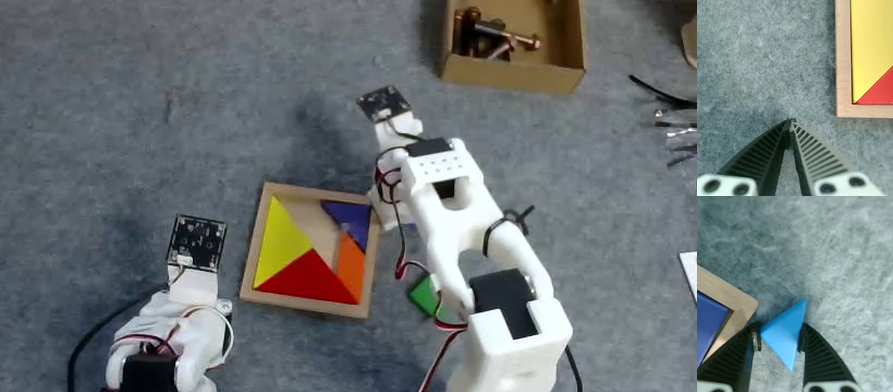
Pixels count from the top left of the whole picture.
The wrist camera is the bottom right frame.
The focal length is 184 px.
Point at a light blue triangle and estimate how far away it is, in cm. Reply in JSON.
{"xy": [782, 328], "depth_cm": 11.0}
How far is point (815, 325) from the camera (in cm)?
12.0
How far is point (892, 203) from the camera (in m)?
0.098
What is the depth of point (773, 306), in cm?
11.5
